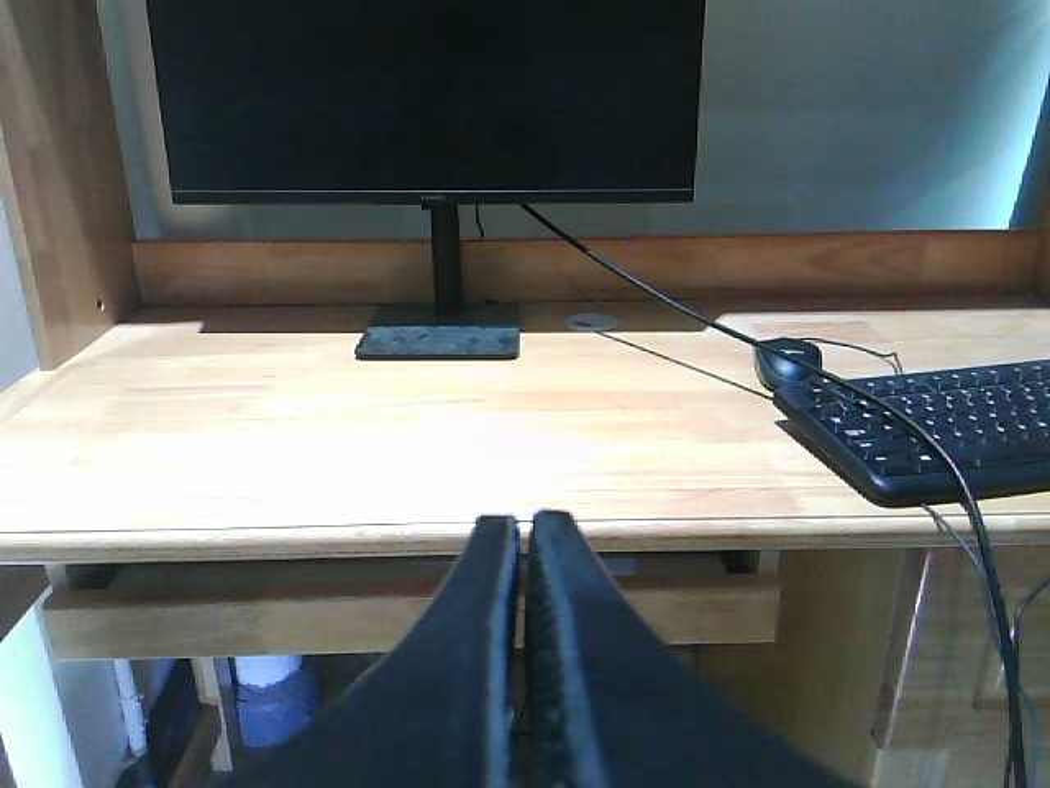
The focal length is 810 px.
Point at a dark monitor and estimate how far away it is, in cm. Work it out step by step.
Position in the image: (427, 99)
Endpoints: (166, 162), (696, 162)
Apparent size = 696 − 166 = 530 px
Real size ≈ 52.2 cm
Depth = focal length × real size / apparent size = 810 × 52.2 / 530 = 79.8 cm
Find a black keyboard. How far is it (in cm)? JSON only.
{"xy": [952, 427], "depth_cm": 61.4}
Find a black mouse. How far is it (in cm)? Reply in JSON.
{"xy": [793, 358], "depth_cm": 73.6}
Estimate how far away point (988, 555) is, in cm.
53.7
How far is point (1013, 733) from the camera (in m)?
0.52
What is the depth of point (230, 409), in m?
0.72
